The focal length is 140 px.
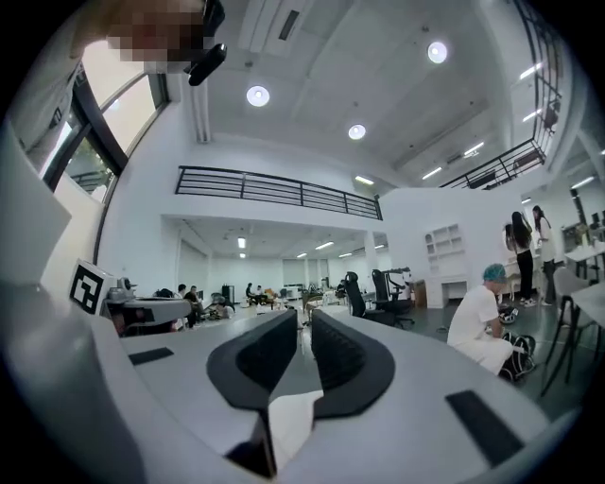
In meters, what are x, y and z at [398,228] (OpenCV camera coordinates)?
(3.027, -0.403, 4.127)

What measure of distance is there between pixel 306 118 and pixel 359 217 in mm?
3821

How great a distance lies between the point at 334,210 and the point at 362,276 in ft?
18.942

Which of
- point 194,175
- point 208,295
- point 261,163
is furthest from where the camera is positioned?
point 208,295

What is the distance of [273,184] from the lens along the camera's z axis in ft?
11.523

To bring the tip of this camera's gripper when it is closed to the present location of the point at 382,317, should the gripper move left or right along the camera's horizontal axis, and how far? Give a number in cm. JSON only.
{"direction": "right", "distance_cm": 105.0}

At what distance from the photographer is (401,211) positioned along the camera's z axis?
159.09 inches

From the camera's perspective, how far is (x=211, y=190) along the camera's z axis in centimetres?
292.0

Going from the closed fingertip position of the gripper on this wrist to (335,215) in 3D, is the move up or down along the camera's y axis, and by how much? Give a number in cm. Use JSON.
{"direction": "up", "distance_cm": 77.8}

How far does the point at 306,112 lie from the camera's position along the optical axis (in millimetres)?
3754

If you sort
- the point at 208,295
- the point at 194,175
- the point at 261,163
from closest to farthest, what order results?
the point at 194,175 → the point at 261,163 → the point at 208,295

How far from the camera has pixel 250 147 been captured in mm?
3680

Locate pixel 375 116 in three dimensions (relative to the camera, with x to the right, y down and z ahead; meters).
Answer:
(2.461, -4.316, 3.715)

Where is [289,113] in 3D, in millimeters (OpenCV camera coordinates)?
(-498, -4161, 3748)

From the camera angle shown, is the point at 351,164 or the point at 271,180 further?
the point at 351,164

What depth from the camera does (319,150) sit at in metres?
4.448

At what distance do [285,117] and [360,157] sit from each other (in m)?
3.372

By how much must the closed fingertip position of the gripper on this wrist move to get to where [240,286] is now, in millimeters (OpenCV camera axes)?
(-3345, 2358, 6761)

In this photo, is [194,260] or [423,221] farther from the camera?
[194,260]

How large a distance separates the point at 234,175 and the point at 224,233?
6.640 ft

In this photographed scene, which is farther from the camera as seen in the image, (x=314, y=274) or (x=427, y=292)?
(x=314, y=274)

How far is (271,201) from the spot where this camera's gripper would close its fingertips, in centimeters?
343.5

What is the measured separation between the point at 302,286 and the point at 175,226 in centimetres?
636.8

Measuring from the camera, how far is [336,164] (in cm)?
476.7

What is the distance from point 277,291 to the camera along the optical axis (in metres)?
7.466

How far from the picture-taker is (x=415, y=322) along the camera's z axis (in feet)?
7.082

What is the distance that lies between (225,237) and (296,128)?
439.7 cm
